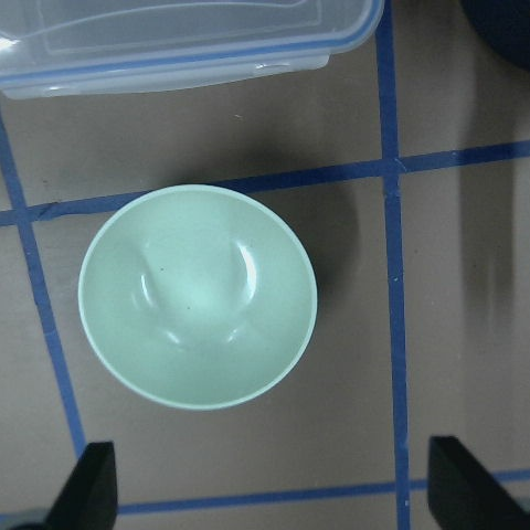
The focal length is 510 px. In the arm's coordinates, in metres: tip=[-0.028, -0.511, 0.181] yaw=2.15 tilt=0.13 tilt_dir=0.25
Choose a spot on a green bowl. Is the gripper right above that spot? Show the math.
Green bowl: at (198, 286)
Where the gripper would land: (261, 292)
Error right in the picture ~ -0.041 m
Error up in the picture ~ 0.001 m
Picture right, in the arm's axes = (cos(yaw), sin(yaw)) = (cos(2.15), sin(2.15)) = (-0.547, 0.837)
Picture up, in the arm's axes = (-sin(yaw), cos(yaw)) = (-0.837, -0.547)
Move = error right * picture right + error up * picture up = -0.041 * (-0.547, 0.837) + 0.001 * (-0.837, -0.547) = (0.022, -0.035) m
Target = tip + move = (-0.028, -0.511) + (0.022, -0.035) = (-0.006, -0.546) m
Length of the move = sqrt(0.022**2 + (-0.035)**2) = 0.041 m
Lined up (within 0.02 m)? 0.041 >= 0.02, so no
